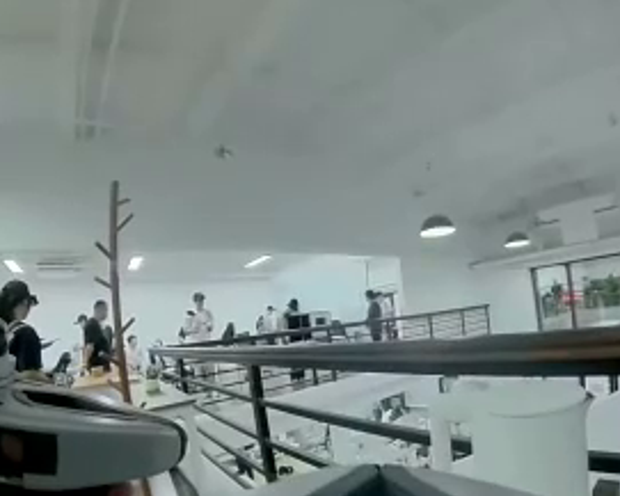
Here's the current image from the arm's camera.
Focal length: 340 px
Point (376, 110) sits 4.03 m from the camera.
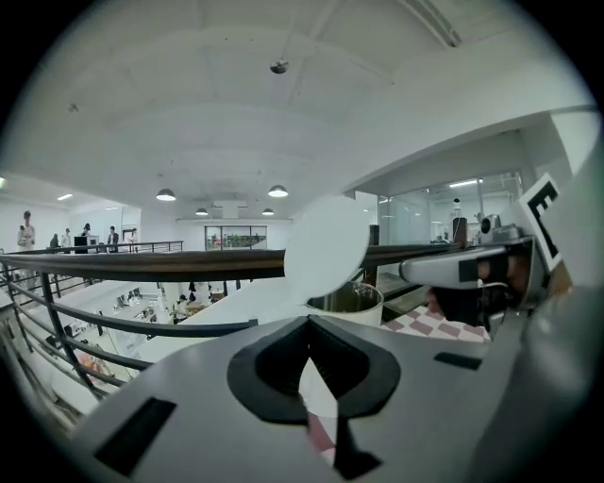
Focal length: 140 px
Point (186, 335) sits 0.31 m from the camera.
